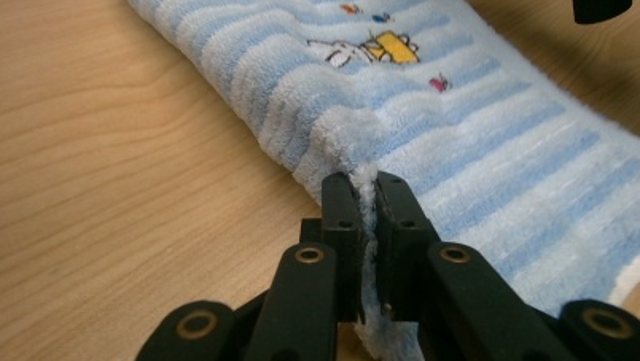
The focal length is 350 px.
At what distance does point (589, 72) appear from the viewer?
0.632 ft

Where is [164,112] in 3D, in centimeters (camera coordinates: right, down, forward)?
(-6.4, -2.8, 14.2)

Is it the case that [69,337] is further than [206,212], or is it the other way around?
[206,212]

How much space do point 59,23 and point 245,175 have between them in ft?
0.408

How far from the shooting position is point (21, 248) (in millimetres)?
108

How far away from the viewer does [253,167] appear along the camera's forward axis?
0.133 m

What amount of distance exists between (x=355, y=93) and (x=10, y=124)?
130mm

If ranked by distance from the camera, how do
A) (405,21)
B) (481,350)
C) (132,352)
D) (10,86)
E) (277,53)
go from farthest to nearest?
(405,21)
(10,86)
(277,53)
(132,352)
(481,350)

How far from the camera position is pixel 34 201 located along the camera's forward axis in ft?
0.381

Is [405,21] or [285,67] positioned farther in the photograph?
[405,21]

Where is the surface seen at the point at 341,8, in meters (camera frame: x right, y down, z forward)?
(0.011, -0.086, 0.173)

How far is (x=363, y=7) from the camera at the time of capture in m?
0.177

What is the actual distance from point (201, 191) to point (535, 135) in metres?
0.139

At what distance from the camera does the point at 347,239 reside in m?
0.076

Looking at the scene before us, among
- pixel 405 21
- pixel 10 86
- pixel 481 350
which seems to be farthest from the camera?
pixel 405 21

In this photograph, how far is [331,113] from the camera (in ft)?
0.337

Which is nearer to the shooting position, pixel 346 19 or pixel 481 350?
pixel 481 350

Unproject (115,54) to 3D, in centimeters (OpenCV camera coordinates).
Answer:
(-9.3, -5.7, 15.7)

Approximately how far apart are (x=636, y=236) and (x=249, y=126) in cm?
14.5

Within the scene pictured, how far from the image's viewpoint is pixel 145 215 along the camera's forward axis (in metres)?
0.118

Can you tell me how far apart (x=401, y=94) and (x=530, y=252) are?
0.073 metres

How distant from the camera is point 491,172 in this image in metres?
0.127

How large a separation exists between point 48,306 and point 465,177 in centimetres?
13.7
